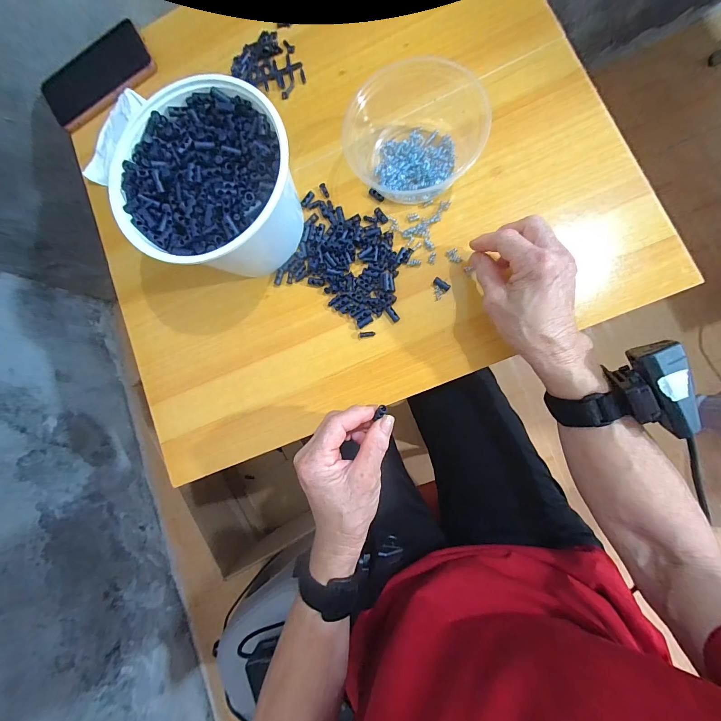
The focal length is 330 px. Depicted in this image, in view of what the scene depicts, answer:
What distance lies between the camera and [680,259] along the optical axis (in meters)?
0.321

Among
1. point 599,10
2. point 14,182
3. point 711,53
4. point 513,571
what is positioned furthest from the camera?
point 711,53

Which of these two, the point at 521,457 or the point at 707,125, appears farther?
the point at 707,125

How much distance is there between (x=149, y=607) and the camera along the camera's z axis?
81.0 cm

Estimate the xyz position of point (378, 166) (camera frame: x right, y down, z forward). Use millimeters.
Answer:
(20, -218, 372)

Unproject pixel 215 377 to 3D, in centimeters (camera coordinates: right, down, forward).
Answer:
(-17.3, 2.1, 39.5)

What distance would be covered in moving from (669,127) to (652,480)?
102.7 centimetres

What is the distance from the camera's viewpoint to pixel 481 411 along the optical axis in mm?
379

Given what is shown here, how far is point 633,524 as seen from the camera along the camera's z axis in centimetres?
27.0

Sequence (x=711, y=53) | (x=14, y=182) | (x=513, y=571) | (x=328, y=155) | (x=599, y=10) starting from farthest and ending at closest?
(x=711, y=53) > (x=599, y=10) > (x=14, y=182) > (x=328, y=155) > (x=513, y=571)

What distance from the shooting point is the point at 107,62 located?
1.470 ft

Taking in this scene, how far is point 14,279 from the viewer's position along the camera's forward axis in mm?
792

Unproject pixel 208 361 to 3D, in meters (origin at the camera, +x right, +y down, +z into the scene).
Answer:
(-0.182, 0.001, 0.395)

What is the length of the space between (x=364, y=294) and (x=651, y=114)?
39.77 inches

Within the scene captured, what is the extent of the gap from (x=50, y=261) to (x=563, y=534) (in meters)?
1.103

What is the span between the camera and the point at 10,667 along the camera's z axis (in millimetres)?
557

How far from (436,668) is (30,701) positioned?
0.789m

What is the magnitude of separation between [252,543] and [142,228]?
0.719 metres

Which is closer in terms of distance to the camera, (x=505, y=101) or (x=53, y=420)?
(x=505, y=101)

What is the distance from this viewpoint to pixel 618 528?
28.1 cm

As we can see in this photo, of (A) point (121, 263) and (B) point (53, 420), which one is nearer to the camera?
(A) point (121, 263)

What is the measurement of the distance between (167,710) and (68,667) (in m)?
0.277

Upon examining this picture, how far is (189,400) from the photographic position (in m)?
0.394
